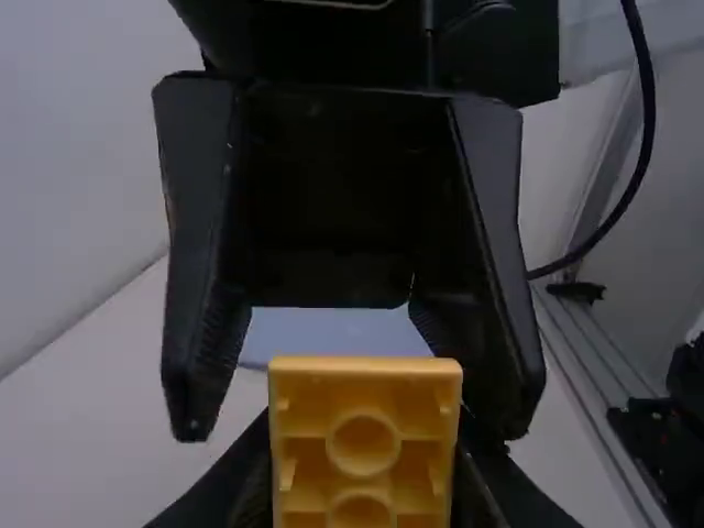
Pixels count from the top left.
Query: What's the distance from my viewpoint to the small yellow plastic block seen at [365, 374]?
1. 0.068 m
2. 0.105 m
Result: 1
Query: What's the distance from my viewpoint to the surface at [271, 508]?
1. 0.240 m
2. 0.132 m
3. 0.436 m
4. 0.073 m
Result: 4
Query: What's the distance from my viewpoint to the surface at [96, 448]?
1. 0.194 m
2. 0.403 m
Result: 2
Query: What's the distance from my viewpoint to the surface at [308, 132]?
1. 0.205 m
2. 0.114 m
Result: 2
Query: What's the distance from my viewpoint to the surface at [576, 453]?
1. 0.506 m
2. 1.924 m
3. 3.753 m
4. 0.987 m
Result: 1
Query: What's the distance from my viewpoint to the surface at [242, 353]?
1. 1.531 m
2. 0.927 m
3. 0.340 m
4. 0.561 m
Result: 4
